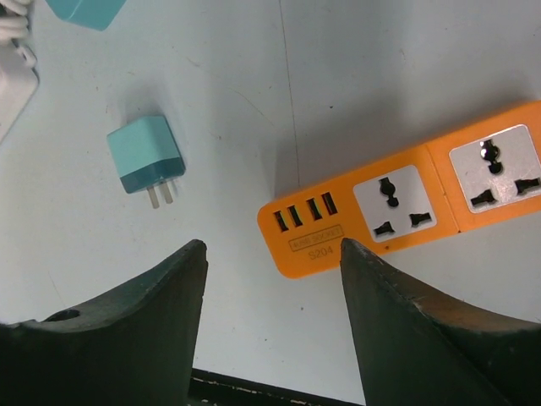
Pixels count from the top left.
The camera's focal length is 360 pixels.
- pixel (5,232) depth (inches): 14.4
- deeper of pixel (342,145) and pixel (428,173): pixel (342,145)
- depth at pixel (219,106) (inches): 9.7
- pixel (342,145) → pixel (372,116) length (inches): 1.0
